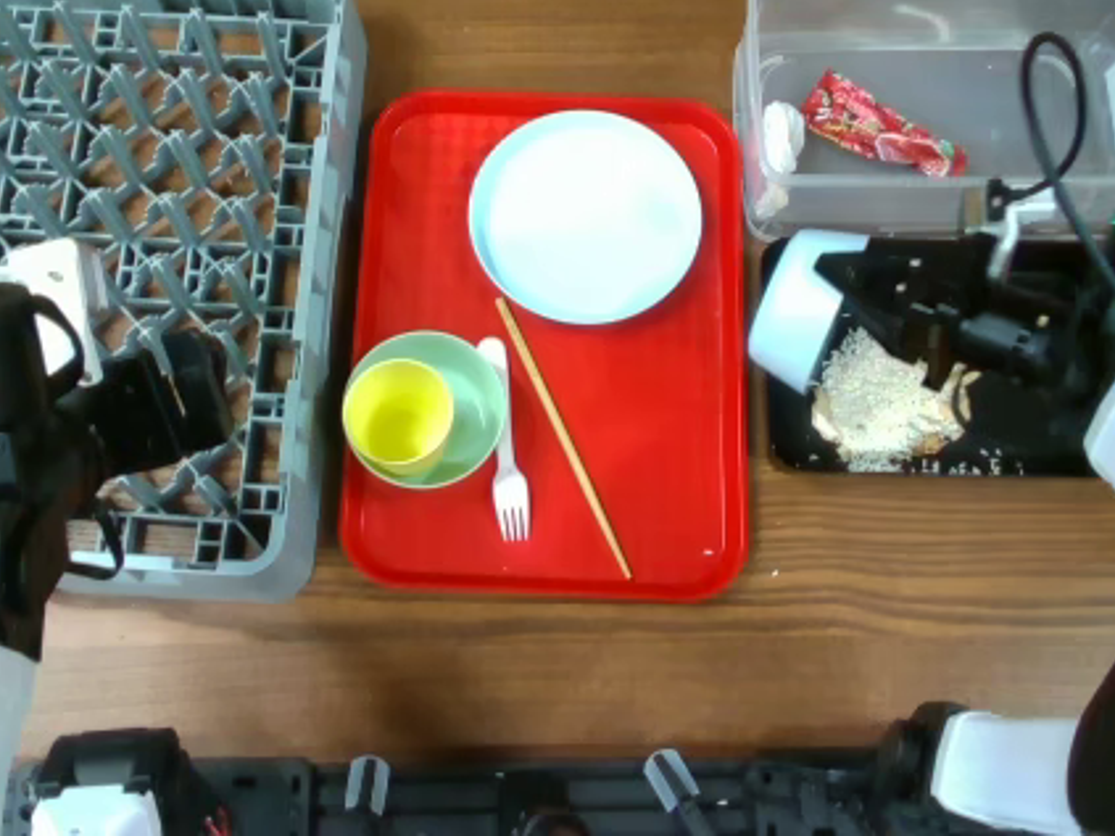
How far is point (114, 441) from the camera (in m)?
0.627
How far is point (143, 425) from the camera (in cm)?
64.6
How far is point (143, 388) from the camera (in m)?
0.639
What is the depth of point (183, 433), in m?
0.655
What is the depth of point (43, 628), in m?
0.518
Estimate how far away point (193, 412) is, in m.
0.663
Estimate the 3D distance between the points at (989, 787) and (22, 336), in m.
0.526
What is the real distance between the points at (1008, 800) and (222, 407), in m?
0.450
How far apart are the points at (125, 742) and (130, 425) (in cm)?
19.7
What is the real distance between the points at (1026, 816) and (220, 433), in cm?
45.1
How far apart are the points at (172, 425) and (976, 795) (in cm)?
46.6
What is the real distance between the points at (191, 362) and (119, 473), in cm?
7.2
